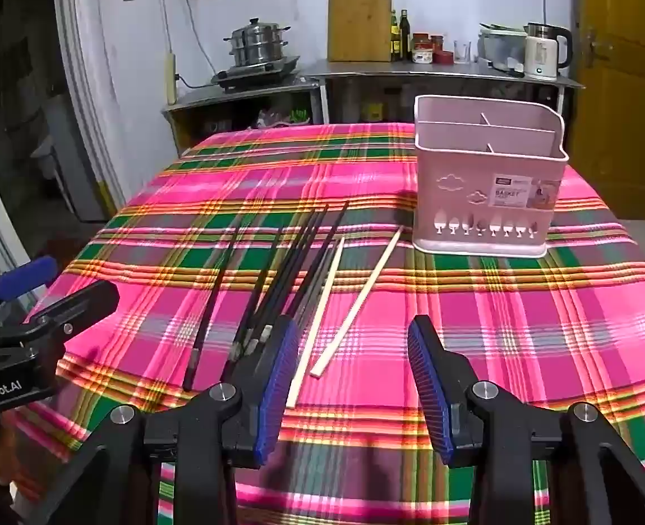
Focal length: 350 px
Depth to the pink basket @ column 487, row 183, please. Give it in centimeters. ~28.0 centimetres.
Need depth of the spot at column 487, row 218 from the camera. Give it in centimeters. ~30.4 centimetres.
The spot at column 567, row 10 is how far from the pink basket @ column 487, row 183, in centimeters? ~183.1 centimetres.
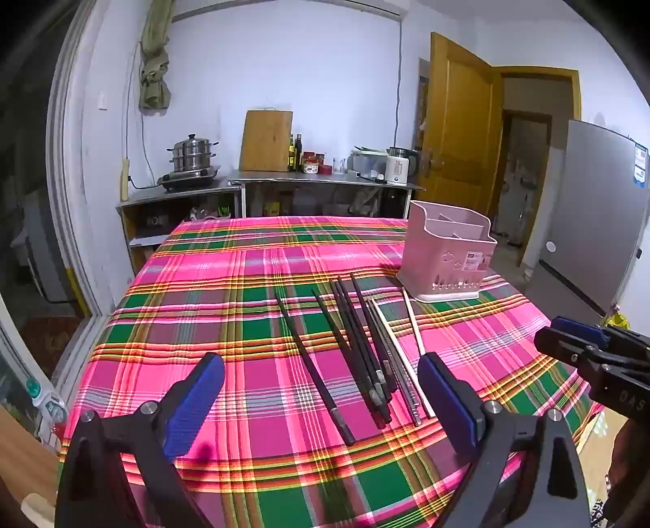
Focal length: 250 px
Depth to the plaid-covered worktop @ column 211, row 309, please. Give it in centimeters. ~32.0 centimetres.
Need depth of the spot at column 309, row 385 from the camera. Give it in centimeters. ~23.7 centimetres.
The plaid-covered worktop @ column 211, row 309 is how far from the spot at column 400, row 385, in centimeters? ~25.8 centimetres.
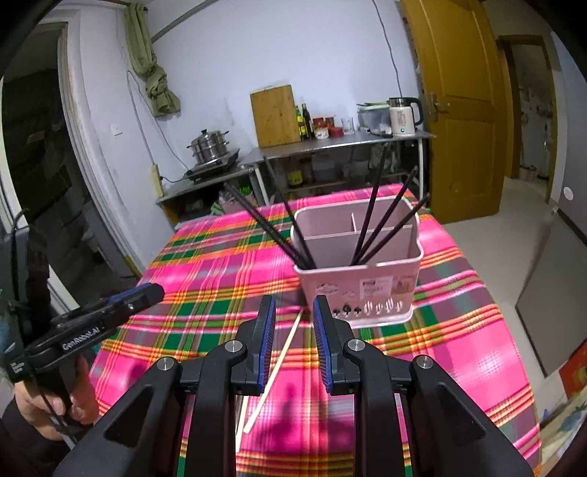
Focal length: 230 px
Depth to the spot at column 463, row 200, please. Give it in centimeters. ~134.9 centimetres.
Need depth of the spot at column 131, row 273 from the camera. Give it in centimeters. ~170.8 centimetres.
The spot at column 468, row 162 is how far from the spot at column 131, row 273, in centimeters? ~295.4 centimetres.
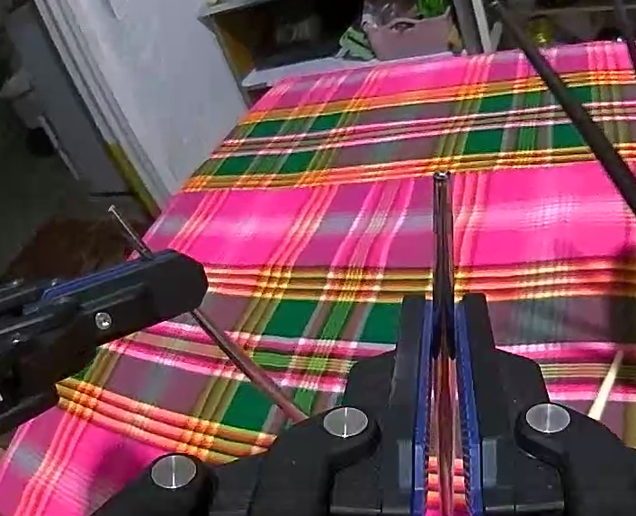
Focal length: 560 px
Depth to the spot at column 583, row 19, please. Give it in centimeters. ~138.0 centimetres.
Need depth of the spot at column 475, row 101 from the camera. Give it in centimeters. ~54.0 centimetres.
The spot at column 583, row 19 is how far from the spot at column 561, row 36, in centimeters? ~8.8 centimetres.
